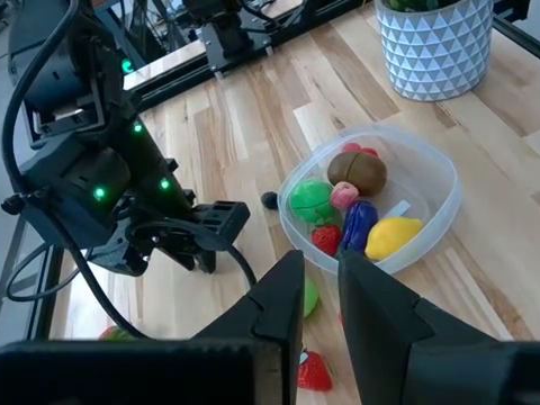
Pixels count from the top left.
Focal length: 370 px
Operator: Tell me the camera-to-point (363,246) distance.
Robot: 346 millimeters
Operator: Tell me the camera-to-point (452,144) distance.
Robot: 417 millimeters
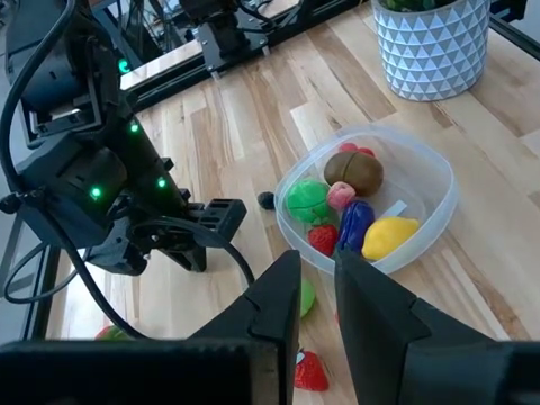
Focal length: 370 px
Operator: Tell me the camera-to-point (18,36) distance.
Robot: 272 millimeters
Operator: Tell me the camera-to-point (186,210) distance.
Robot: 369 millimeters
